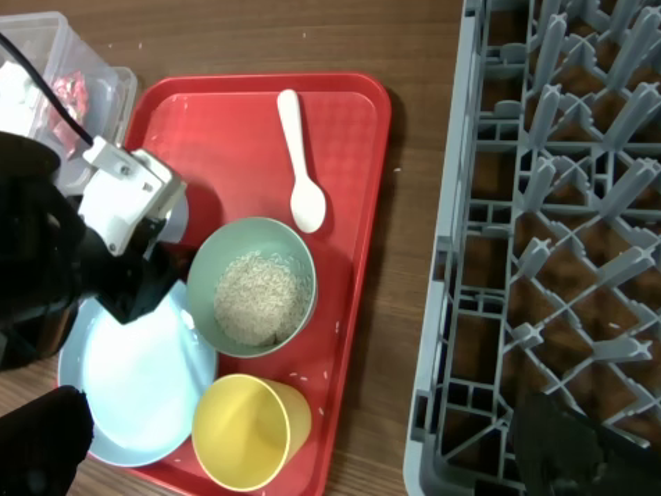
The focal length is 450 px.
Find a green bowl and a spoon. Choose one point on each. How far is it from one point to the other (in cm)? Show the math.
Green bowl: at (252, 234), depth: about 40.5 cm
Spoon: at (307, 196), depth: about 42.1 cm
Gap in the image plane: about 6.1 cm
Depth gap = 42.1 - 40.5 = 1.6 cm
Distance = sqrt(gap in the image plane^2 + depth gap^2) = sqrt(6.1^2 + 1.6^2) = 6.3 cm
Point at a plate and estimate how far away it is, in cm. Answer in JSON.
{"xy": [140, 364], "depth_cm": 44.5}
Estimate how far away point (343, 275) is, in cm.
39.8
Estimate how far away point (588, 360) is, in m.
0.31
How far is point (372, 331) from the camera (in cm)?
38.0
